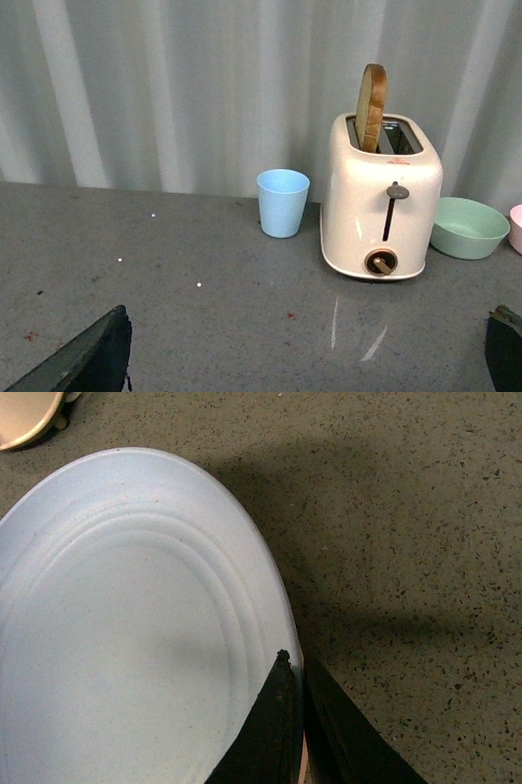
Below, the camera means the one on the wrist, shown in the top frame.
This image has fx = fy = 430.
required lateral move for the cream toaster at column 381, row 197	Right.
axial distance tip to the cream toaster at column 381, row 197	368 mm.
